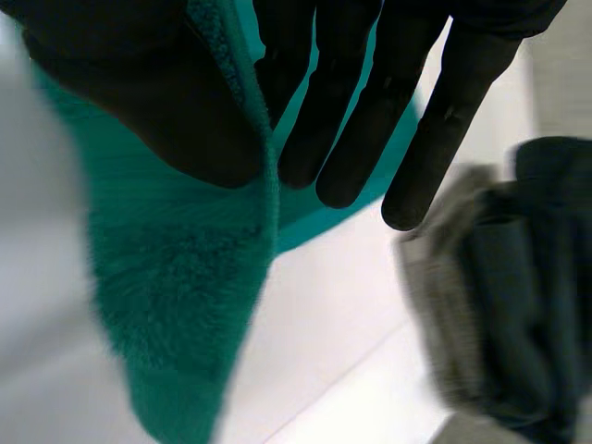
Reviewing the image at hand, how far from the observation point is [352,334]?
0.278 m

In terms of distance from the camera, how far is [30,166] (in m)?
0.156

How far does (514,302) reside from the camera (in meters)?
0.252

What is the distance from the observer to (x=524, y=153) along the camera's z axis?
0.304m

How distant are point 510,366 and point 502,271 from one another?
7.3 centimetres

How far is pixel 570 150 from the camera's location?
0.862 feet

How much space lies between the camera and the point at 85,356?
0.541 feet

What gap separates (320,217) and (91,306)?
0.150m

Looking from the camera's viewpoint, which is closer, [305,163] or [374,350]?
[305,163]

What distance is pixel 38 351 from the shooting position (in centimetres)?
15.4

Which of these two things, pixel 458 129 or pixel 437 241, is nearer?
pixel 458 129

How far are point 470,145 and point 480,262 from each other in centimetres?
20.4

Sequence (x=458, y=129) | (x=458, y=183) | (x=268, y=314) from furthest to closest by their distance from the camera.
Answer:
(x=458, y=183), (x=268, y=314), (x=458, y=129)

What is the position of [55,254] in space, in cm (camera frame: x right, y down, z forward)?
(-10.5, 1.6, 16.0)

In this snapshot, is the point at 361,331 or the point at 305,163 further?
the point at 361,331

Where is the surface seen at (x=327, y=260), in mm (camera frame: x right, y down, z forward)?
(25, 30, 263)

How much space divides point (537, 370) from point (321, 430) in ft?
0.516

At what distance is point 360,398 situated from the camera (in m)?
0.281

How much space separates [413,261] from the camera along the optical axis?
309 mm

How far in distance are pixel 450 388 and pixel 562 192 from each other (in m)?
0.201

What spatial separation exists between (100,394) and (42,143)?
11.7 centimetres

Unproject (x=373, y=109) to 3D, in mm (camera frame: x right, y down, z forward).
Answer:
(28, -38, 127)

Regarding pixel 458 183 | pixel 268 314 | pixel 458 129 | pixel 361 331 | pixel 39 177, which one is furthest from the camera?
pixel 458 183
